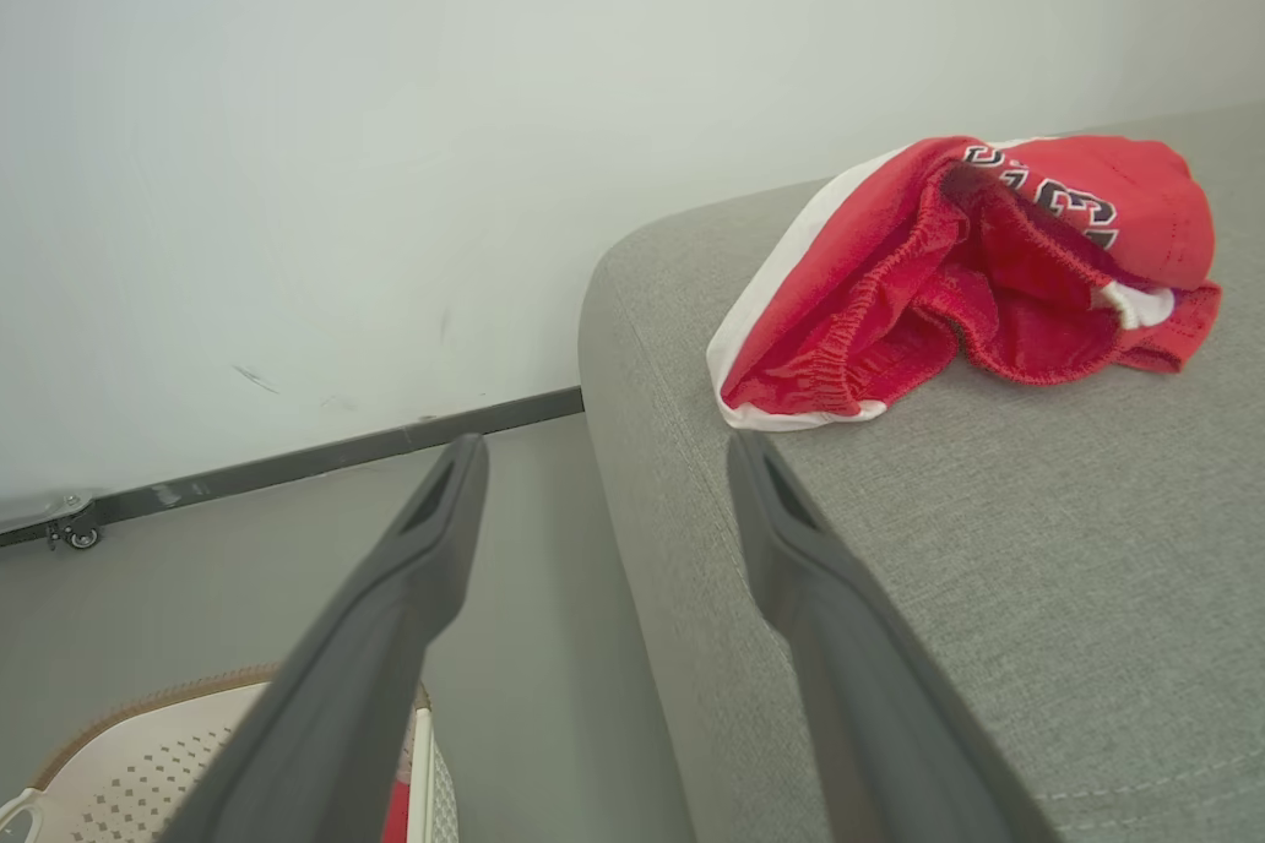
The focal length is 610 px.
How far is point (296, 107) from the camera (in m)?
0.639
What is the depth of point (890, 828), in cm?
5.7
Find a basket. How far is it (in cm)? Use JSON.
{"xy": [102, 797], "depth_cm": 45.8}
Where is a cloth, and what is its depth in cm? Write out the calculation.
Location: (1018, 251)
Edges: (935, 138), (969, 357)
Size in the image = sqrt((969 - 935)**2 + (357 - 138)**2) = 222 px
Physical size ~ 9.0 cm
Depth = focal length * physical size / size in the image = 610 * 9.0 / 222 = 24.7 cm
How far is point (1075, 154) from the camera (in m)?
0.237
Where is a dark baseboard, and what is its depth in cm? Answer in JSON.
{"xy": [178, 493], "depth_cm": 90.7}
